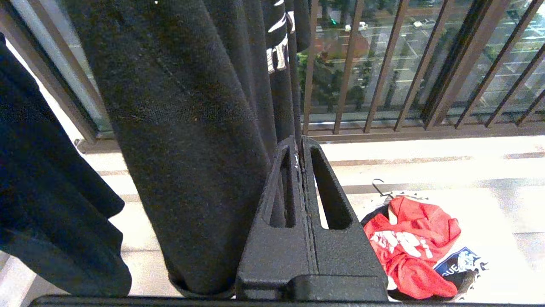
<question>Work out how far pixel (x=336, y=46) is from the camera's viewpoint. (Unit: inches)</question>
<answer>Looks like 35.0 in.</answer>
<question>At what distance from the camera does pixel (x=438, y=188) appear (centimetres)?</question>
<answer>It's about 129.4 cm away.</answer>
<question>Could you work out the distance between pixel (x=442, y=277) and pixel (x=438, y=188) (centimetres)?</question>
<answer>They're about 64.1 cm apart.</answer>
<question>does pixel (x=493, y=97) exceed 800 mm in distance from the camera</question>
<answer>yes</answer>
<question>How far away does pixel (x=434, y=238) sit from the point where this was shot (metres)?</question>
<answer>0.754 m, roughly.</answer>
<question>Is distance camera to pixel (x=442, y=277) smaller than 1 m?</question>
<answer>yes</answer>
